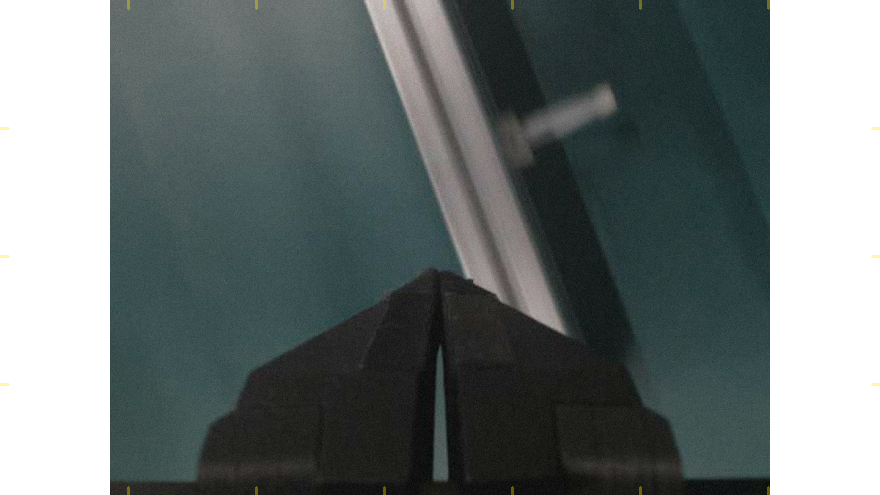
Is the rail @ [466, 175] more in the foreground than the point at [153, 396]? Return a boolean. True
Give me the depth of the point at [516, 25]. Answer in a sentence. The depth is 0.307 metres.
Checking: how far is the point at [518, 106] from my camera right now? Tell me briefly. 0.309 metres.
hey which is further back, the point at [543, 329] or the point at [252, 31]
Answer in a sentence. The point at [252, 31] is farther.
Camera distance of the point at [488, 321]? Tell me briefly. 0.112 metres or so.
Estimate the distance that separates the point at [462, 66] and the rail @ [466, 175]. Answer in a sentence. It comes to 0.043 metres.
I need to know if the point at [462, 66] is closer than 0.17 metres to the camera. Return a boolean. False
